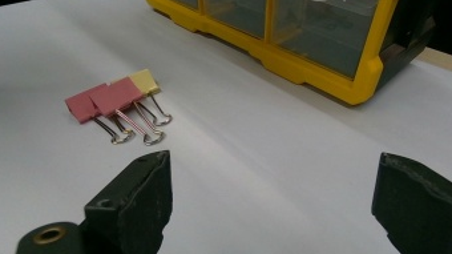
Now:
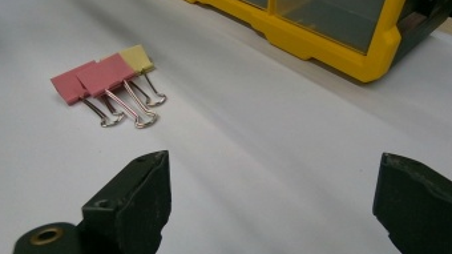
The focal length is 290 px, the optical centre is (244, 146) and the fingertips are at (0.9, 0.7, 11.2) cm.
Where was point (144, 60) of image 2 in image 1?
[151, 83]
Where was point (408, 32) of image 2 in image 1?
[389, 61]
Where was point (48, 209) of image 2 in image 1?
[60, 219]
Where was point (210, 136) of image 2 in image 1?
[213, 152]
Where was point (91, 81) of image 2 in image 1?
[102, 102]
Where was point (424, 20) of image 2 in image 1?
[403, 51]
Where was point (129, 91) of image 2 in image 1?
[138, 111]
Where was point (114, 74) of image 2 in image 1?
[124, 96]
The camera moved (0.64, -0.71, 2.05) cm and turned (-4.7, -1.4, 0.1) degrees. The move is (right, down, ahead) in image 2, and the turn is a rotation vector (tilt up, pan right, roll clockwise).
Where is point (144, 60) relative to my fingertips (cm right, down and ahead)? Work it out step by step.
Match in image 1: (151, 83)
Lens distortion: small
Without the rotation = (151, 83) rotated by (4.7, 1.4, -0.1) degrees = (157, 58)
Parallax in x = 157 - 144 = 13 px
Pixels from centre = 157 - 244 = -87 px
Depth = (focal length * move right - pixels from centre * move ahead) / parallax = (290 * 0.64 - (-87) * 2.05) / 13 = (185.6 - (-178.35)) / 13 = 363.95 / 13 = 28.0 cm
Right of the camera = (x - centre x) * depth / focal length = (144 - 244) * 28.0 / 290 = -9.7 cm
Down from the camera = (y - centre y) * depth / focal length = (60 - 146) * 28.0 / 290 = -8.3 cm
From the fingertips = (right, down, depth) - fingertips = (-9.7, -8.3, 28.0) - (0.9, 0.7, 11.2) = (-10.6, -9.0, 16.8) cm
Between the fingers? no
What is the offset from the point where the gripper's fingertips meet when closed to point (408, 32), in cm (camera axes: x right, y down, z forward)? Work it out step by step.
Match in image 1: (389, 61)
Lens distortion: small
Without the rotation = (389, 61) rotated by (4.7, 1.4, -0.1) degrees = (402, 33)
Parallax in x = 402 - 408 = -6 px, too small to triangulate
Estimated depth ≈ 24.1 cm
Right of the camera ≈ 13.8 cm
Down from the camera ≈ -9.5 cm
From the fingertips = (right, down, depth) - fingertips = (13.8, -9.5, 24.1) - (0.9, 0.7, 11.2) = (12.9, -10.2, 12.9) cm
Between the fingers? no
